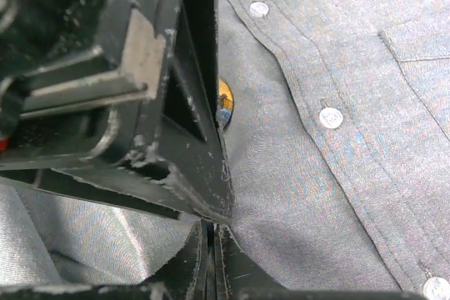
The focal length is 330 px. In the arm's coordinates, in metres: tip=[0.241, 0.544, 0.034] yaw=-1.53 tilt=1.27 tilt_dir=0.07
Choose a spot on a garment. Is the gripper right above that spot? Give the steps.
Garment: at (359, 205)
Spot straight below the gripper: (211, 229)
Gap right in the image ≈ 0.070 m
Gap up in the image ≈ 0.011 m
Image right, in the arm's axes = (cos(yaw), sin(yaw)) = (cos(-1.53), sin(-1.53)) = (0.041, -0.999)
Image up, in the arm's axes = (-sin(yaw), cos(yaw)) = (0.999, 0.041)
Move = gap right × image right + gap up × image up = 0.070 × (0.041, -0.999) + 0.011 × (0.999, 0.041) = (0.014, -0.069) m
Goal = tip + move = (0.241, 0.544) + (0.014, -0.069) = (0.255, 0.475) m
Distance to move = √(0.014² + (-0.069)²) = 0.070 m
Lined up (within 0.02 m)? 0.070 ≥ 0.02, so no
